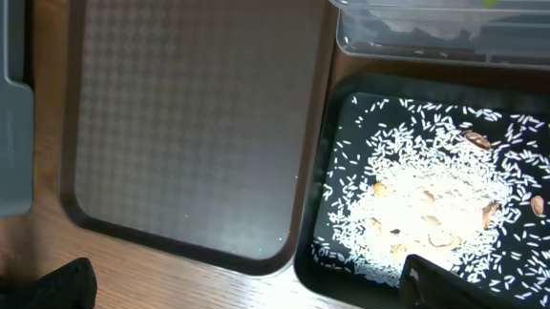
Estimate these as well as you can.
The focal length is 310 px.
Measured along the approach axis, the fingertips are short of the black tray at <194, 110> by 249 mm.
Horizontally, the black tray at <194, 110> is offset from the gripper to the left.
